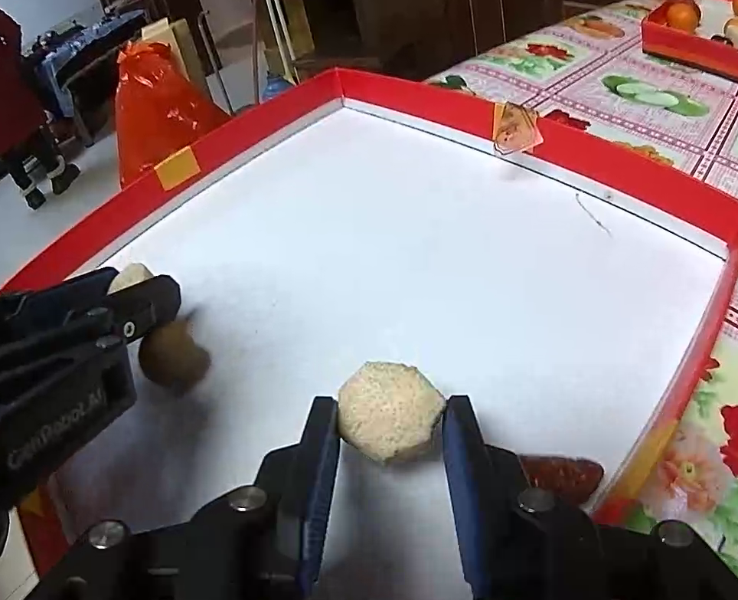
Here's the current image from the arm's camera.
<question>How far away from the viewer does point (611, 105) sit, in inches? Round it.</question>
<answer>Roughly 11 in.</answer>
<question>If I'm looking through this camera, how far away is point (680, 487), in inches? Round it.</question>
<answer>Roughly 4 in.</answer>
<question>What is the depth value of point (269, 397), in inches? Round it.</question>
<answer>Roughly 6 in.</answer>
<question>Is point (626, 498) farther from the camera than point (88, 264), or is it the other way around?</question>
<answer>Point (88, 264).</answer>
<question>I need to know which of point (605, 424) and point (635, 155) is farther from the camera.</question>
<answer>Point (635, 155).</answer>
